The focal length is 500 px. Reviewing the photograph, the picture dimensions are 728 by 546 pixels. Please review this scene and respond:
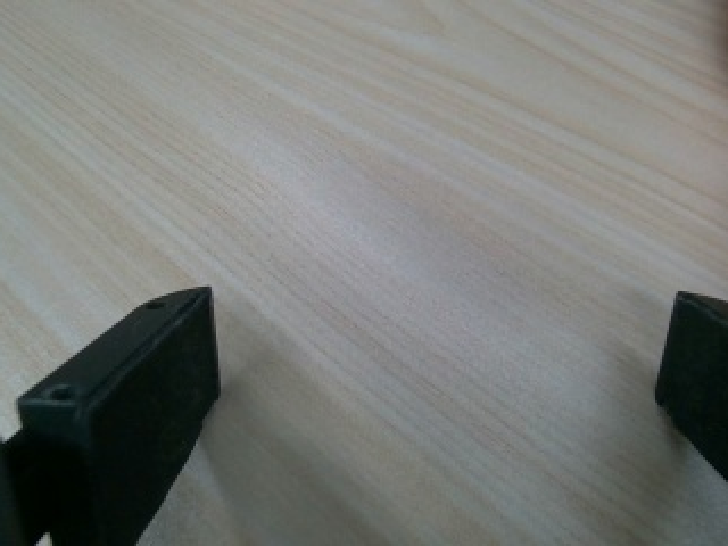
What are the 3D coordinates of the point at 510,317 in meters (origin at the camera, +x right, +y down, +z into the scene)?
(0.032, 0.010, 0.106)

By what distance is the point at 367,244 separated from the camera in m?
0.116

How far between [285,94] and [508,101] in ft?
0.204

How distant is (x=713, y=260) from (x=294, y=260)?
9.6 centimetres

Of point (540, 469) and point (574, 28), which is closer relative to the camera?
point (540, 469)

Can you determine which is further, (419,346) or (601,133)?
(601,133)

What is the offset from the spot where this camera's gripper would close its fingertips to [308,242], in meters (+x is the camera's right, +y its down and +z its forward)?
(-0.027, -0.014, 0.005)

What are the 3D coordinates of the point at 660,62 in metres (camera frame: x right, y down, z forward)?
(0.087, -0.062, 0.140)

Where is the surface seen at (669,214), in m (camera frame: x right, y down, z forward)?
(0.074, -0.014, 0.115)

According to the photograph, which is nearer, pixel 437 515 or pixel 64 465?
pixel 64 465

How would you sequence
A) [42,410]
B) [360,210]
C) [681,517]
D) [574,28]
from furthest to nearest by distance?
1. [574,28]
2. [360,210]
3. [681,517]
4. [42,410]

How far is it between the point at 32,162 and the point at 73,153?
1.0 cm

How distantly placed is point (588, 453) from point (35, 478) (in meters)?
0.087

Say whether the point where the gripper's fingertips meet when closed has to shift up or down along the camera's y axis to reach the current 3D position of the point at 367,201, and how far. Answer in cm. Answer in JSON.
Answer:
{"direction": "up", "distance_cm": 2.4}

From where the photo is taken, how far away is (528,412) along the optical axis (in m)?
0.096

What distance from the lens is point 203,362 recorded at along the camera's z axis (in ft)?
0.267

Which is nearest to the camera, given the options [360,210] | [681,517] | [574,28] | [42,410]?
[42,410]

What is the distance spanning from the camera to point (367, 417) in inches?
3.84

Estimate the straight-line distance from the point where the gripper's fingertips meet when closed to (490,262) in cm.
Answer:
1.7

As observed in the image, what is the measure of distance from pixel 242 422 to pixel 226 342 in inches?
0.69

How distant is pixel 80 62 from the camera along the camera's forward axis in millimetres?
149

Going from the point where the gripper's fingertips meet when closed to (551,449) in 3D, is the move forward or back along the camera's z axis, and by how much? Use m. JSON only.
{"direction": "back", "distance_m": 0.019}

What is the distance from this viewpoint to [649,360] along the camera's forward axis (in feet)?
0.326

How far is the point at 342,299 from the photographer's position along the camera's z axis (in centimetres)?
11.0

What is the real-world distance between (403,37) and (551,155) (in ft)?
0.195

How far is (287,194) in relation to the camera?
123 mm

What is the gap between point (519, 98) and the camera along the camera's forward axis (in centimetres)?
13.5
